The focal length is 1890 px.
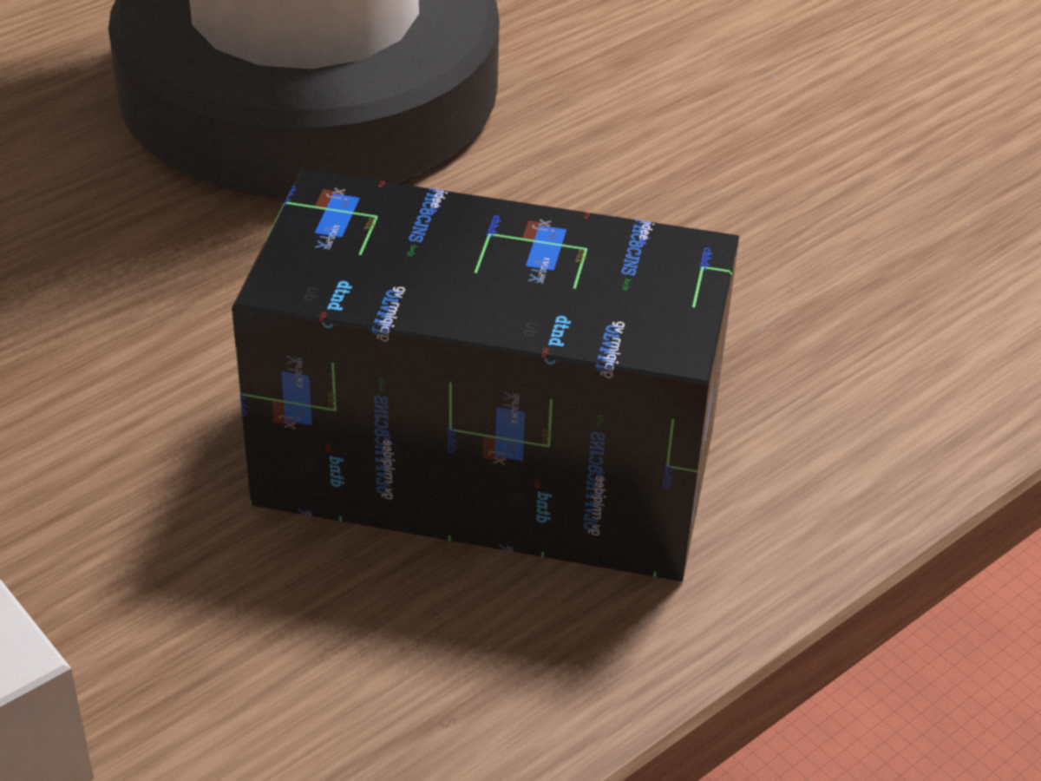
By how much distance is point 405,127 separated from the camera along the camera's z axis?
2.007 ft

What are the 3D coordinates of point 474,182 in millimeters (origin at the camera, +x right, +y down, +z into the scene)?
(-16, -69, 632)

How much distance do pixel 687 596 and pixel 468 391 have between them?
0.083 m

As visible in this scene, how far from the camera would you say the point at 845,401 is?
0.558 meters

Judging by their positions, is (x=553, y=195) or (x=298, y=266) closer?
(x=298, y=266)

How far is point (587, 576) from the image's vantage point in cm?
50.4

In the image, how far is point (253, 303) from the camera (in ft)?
1.544

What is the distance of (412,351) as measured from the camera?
0.468 meters

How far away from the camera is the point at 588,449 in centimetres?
47.7

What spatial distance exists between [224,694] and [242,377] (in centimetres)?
8.0

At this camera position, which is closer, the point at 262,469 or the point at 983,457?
the point at 262,469

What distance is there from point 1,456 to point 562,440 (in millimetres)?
166

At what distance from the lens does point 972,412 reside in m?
0.556

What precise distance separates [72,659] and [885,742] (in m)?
0.837

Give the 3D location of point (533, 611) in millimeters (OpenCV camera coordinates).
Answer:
(3, 58, 495)

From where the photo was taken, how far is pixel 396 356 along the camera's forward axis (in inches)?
18.49

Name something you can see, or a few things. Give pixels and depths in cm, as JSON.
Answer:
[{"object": "box", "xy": [484, 370], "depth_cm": 46.7}]

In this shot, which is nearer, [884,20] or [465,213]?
[465,213]
